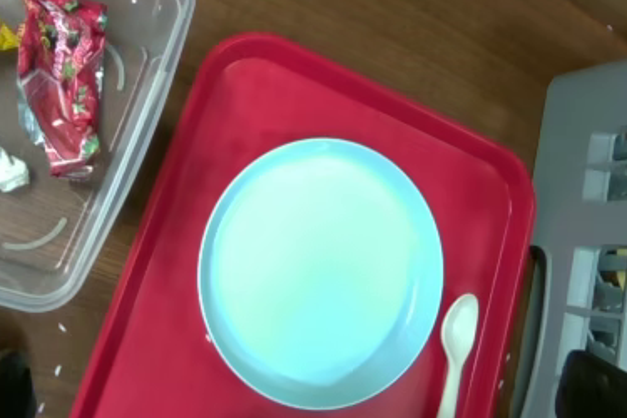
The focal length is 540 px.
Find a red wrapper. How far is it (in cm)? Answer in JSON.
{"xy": [62, 29], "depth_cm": 32.9}
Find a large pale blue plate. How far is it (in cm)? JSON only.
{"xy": [320, 254], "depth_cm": 39.4}
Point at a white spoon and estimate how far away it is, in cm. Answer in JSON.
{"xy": [460, 318], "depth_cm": 42.4}
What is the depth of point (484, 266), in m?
0.45
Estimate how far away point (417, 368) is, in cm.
41.5
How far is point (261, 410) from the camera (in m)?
0.37
